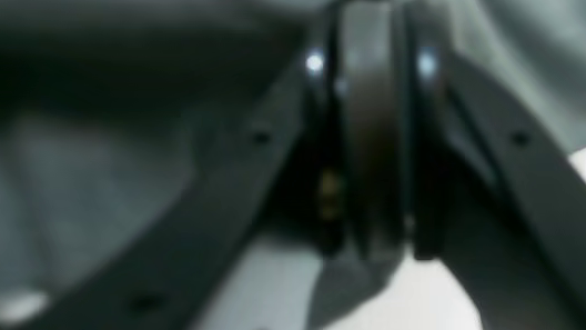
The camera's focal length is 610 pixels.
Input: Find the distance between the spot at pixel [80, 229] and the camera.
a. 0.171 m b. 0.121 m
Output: a.
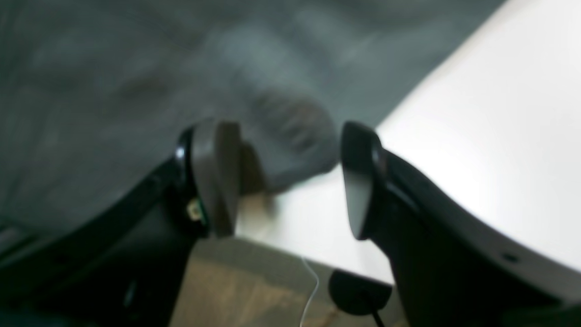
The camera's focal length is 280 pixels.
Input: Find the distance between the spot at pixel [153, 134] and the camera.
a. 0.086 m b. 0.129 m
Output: b.
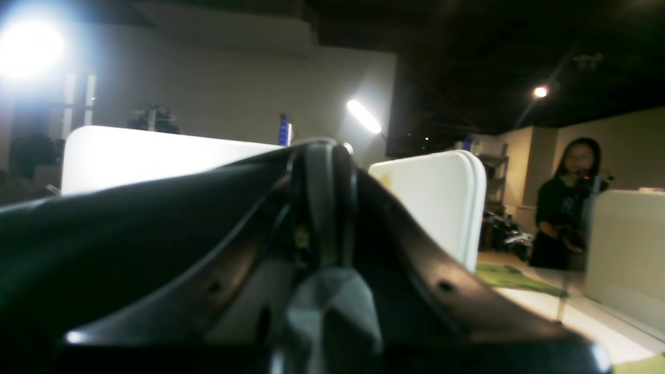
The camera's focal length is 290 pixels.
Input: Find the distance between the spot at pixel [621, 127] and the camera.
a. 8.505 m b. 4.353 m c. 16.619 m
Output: b.
